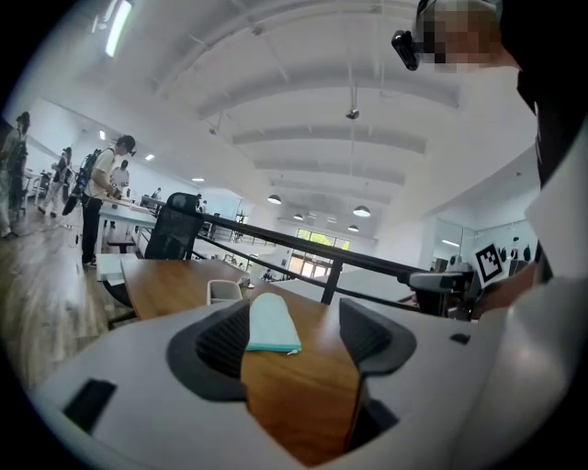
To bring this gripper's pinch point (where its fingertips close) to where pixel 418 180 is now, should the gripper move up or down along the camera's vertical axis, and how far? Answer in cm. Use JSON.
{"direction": "up", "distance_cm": 149.1}

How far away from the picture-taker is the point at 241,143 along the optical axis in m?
3.79

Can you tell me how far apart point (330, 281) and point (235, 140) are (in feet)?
16.21

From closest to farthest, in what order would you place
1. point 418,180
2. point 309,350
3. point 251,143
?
point 309,350 → point 418,180 → point 251,143

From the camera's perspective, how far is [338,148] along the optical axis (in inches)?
128.82

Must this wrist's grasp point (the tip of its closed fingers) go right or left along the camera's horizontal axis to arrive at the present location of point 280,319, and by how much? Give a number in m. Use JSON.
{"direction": "left", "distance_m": 0.043}

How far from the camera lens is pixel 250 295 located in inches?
21.37

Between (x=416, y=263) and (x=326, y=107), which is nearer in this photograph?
(x=326, y=107)

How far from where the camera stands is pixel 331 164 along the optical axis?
415.6 centimetres

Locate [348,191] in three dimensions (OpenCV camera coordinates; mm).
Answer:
(2050, -1534, 4802)

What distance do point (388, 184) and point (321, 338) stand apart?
4903 mm

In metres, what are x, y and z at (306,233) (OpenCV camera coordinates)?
(0.555, 0.036, 5.781)

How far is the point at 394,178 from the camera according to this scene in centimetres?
352.9

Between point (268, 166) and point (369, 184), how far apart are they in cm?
365.2

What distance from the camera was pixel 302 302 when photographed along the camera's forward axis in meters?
0.60

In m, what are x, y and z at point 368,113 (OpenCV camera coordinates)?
(1.482, -2.347, 2.003)

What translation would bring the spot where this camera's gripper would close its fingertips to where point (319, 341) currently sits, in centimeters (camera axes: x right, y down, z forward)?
(6.9, 26.8, 23.1)

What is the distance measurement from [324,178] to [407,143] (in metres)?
2.84

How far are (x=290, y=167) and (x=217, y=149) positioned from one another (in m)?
2.52

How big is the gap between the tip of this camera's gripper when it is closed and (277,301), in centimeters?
34.3

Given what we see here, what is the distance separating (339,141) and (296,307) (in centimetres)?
378.5

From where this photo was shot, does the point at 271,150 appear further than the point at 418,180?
Yes

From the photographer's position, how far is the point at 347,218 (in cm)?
542.3

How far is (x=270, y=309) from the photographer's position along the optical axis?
14.77 inches

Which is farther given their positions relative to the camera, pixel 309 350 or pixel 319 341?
pixel 319 341

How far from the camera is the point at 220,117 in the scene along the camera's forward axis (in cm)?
268.4

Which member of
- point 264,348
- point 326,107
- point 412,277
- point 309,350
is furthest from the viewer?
point 326,107
